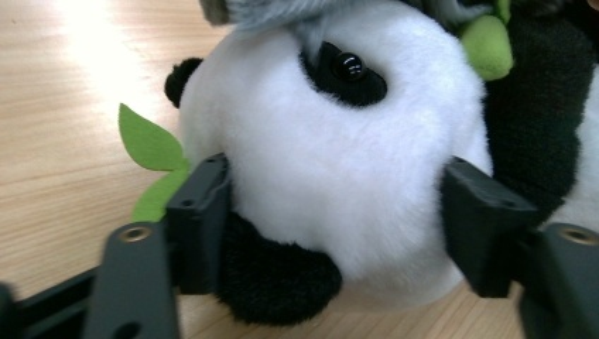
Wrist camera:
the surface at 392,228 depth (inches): 3
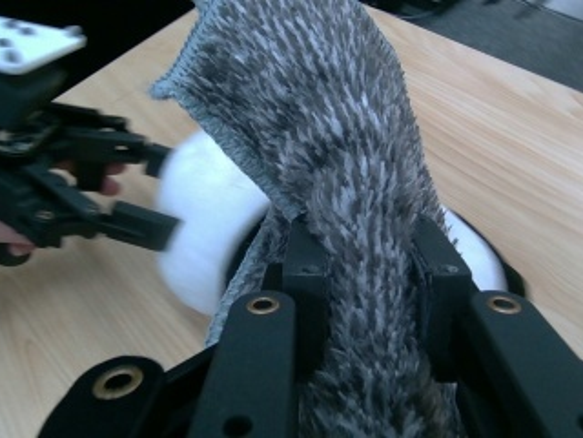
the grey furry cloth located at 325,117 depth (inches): 3
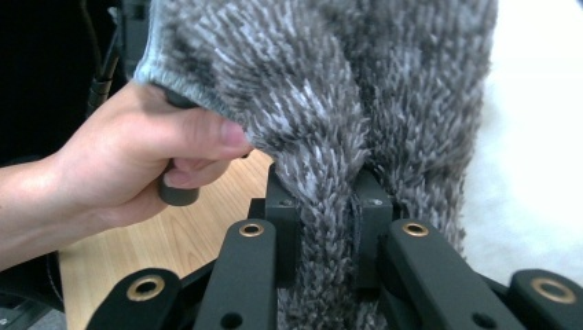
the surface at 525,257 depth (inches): 7
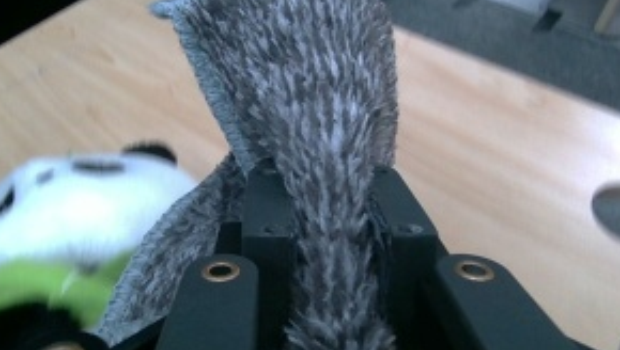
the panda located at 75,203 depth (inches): 8
